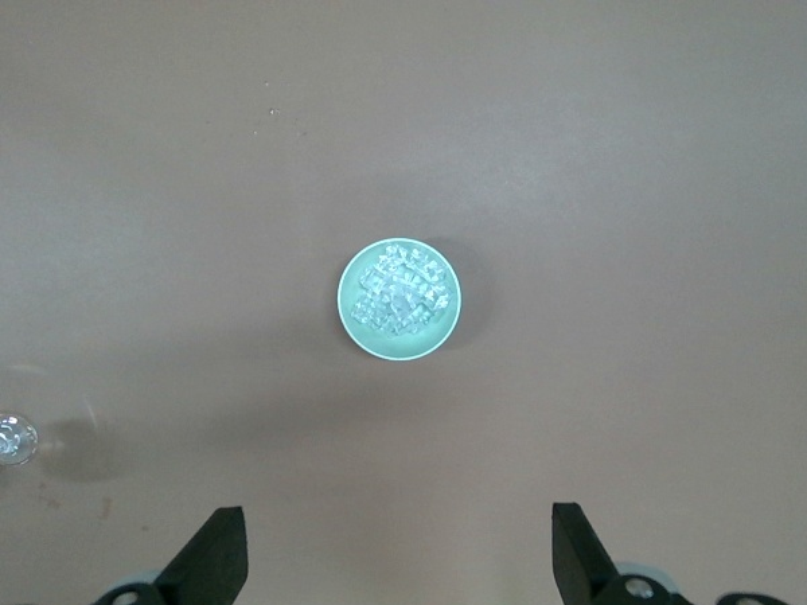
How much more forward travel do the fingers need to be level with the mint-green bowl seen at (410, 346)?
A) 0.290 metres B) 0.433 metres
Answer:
B
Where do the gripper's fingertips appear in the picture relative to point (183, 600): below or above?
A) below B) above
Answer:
B
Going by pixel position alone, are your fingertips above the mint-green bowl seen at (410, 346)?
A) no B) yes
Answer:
A
